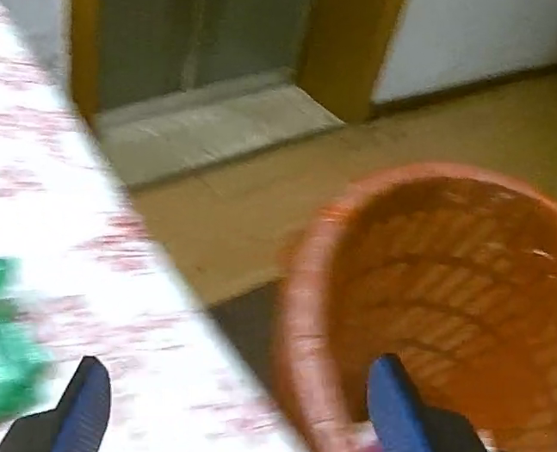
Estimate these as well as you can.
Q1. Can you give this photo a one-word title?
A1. Basket

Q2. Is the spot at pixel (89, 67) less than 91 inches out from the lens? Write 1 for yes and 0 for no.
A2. 1

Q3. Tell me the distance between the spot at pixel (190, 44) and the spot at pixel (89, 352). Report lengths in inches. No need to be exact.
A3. 57

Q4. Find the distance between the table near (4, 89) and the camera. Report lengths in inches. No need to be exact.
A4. 12

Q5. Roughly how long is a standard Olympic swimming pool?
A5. An Olympic swimming pool is 50 metres long.

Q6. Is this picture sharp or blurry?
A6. It's quite blurry, with soft edges throughout.

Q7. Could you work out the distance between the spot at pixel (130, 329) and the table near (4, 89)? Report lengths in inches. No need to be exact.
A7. 8

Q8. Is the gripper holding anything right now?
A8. Nothing that I can see

